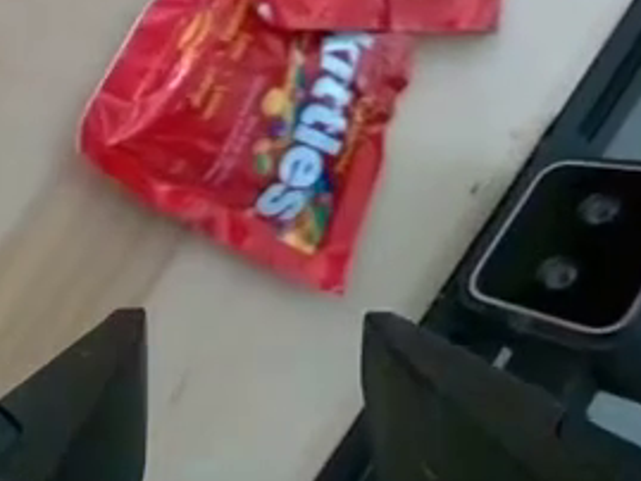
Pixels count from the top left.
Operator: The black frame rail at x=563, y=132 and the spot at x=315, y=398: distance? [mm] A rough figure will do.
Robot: 99 millimeters.
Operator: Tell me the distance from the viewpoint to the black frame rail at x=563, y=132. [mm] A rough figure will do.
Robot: 222 millimeters.
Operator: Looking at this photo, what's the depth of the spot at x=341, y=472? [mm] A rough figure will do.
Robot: 200 millimeters.
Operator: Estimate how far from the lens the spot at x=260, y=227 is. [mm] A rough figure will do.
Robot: 172 millimeters.
